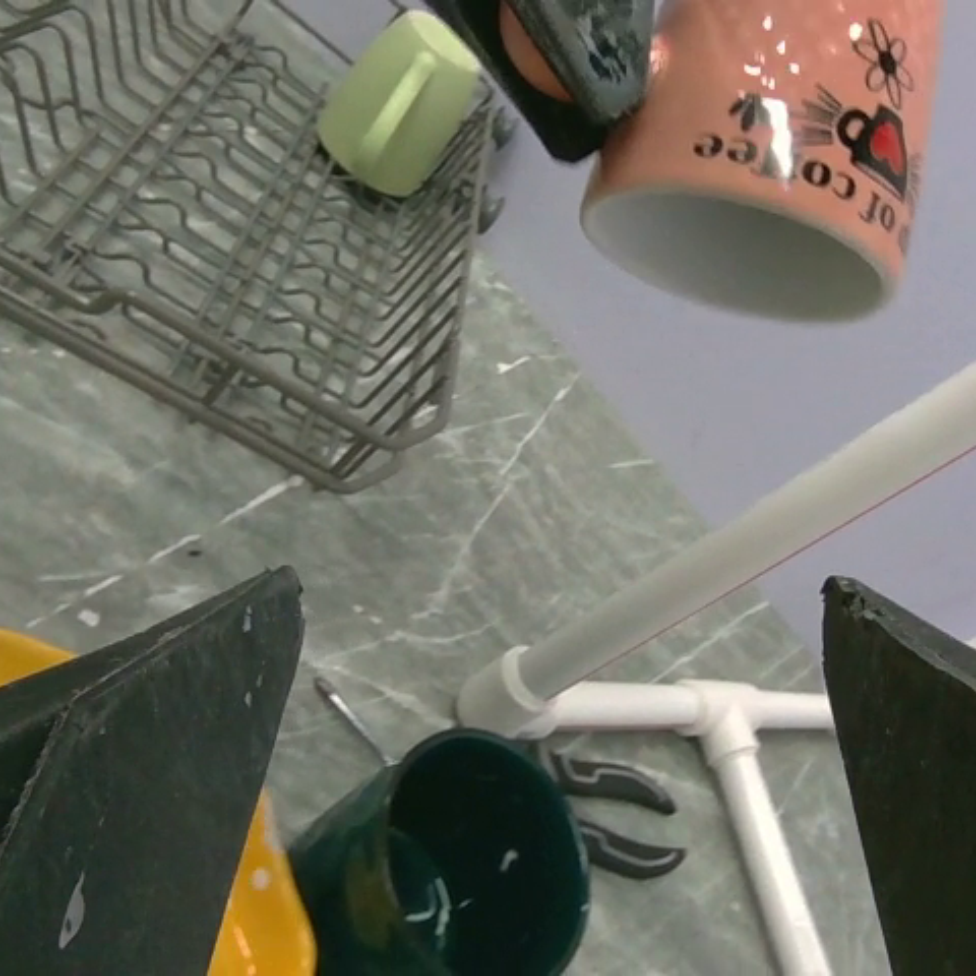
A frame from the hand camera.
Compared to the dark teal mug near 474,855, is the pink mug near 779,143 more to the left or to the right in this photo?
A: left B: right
B
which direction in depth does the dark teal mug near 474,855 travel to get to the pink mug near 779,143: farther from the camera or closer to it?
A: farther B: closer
B
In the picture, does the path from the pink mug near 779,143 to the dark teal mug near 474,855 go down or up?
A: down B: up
A
